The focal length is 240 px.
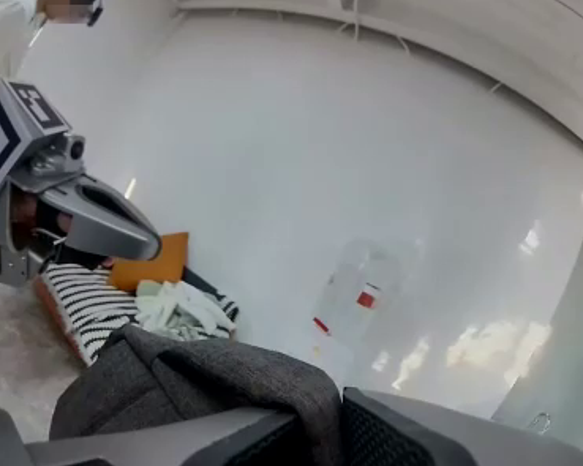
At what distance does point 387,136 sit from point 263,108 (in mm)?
790

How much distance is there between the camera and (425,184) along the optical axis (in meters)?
1.085

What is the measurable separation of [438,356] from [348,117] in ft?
4.484

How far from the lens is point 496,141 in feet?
3.249

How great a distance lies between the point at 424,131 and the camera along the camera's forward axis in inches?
44.51

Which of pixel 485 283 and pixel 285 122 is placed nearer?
pixel 485 283

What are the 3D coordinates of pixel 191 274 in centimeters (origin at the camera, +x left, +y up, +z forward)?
(60.3, -23.4, 139.8)

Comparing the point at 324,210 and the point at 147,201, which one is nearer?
the point at 324,210

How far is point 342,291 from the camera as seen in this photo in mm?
931

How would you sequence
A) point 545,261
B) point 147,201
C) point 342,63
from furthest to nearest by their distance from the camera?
1. point 147,201
2. point 342,63
3. point 545,261

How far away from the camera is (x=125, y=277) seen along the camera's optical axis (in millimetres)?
1231

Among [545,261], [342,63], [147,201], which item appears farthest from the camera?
[147,201]

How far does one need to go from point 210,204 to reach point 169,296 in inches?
23.70

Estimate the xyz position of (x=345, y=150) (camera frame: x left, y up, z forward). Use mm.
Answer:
(-279, 449, 1250)

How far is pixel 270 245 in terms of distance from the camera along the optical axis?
129.0 cm

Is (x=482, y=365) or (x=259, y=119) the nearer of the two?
(x=482, y=365)

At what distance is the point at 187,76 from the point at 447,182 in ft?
6.732

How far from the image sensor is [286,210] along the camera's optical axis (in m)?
1.294

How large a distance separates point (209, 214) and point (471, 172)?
4.881 ft

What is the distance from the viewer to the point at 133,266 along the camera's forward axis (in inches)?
50.36

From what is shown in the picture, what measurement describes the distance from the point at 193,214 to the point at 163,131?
0.771m

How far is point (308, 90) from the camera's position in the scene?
139.5cm

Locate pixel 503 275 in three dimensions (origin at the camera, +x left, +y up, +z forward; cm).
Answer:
(-104.4, -18.2, 88.7)
